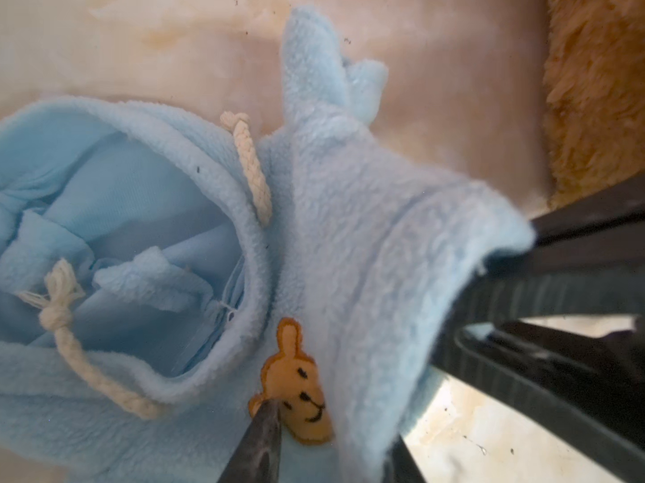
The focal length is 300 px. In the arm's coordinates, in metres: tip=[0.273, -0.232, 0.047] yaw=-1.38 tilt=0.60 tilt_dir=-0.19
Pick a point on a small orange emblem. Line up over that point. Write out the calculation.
Small orange emblem: pixel (299, 385)
Going straight down, the gripper lands at: (316, 419)
Error right in the image ~ -0.006 m
Error up in the image ~ 0.011 m
Image right, in the arm's axes = (cos(yaw), sin(yaw)) = (cos(-1.38), sin(-1.38)) = (0.190, -0.982)
Image up, in the arm's axes = (-sin(yaw), cos(yaw)) = (0.982, 0.190)
Move = error right * image right + error up * image up = -0.006 * (0.190, -0.982) + 0.011 * (0.982, 0.190) = (0.010, 0.008) m
Target = tip + move = (0.273, -0.232) + (0.010, 0.008) = (0.283, -0.224) m
Length of the move = sqrt(0.010**2 + 0.008**2) = 0.013 m
Lined up to begin with (within 0.02 m)? 0.013 < 0.02, so yes
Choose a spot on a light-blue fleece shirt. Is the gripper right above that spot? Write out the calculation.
Light-blue fleece shirt: pixel (118, 278)
Going straight down, the gripper lands at: (316, 419)
Error right in the image ~ -0.062 m
Error up in the image ~ 0.042 m
Image right, in the arm's axes = (cos(yaw), sin(yaw)) = (cos(-1.38), sin(-1.38)) = (0.190, -0.982)
Image up, in the arm's axes = (-sin(yaw), cos(yaw)) = (0.982, 0.190)
Move = error right * image right + error up * image up = -0.062 * (0.190, -0.982) + 0.042 * (0.982, 0.190) = (0.029, 0.069) m
Target = tip + move = (0.273, -0.232) + (0.029, 0.069) = (0.302, -0.163) m
Length of the move = sqrt(0.029**2 + 0.069**2) = 0.075 m
Lined up (within 0.02 m)? 0.075 >= 0.02, so no
